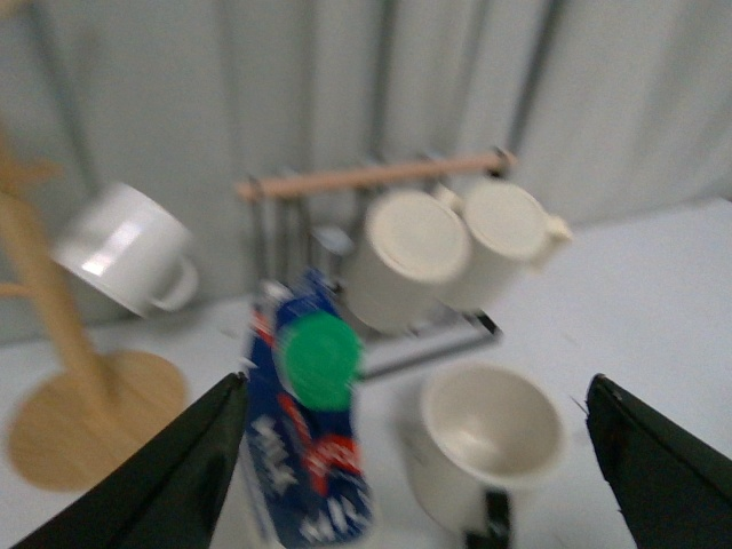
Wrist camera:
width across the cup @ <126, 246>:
6 cm.
